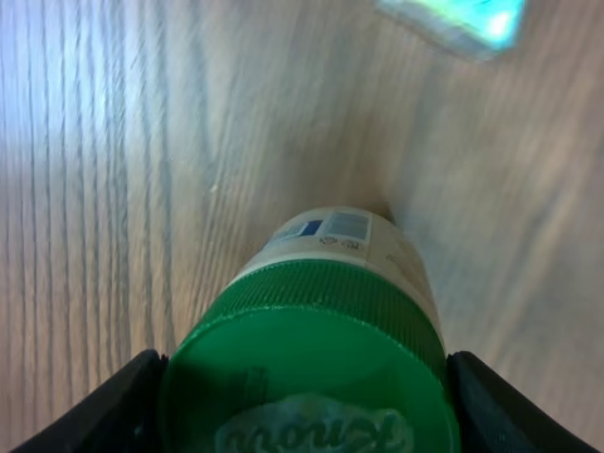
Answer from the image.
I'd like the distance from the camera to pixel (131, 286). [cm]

20.9 cm

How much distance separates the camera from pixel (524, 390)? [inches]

7.9 in

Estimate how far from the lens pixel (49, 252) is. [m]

0.209 m

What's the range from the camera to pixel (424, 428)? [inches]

3.1 in

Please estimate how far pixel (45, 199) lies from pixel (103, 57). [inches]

2.9 in

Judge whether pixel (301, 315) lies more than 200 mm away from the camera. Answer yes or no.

no

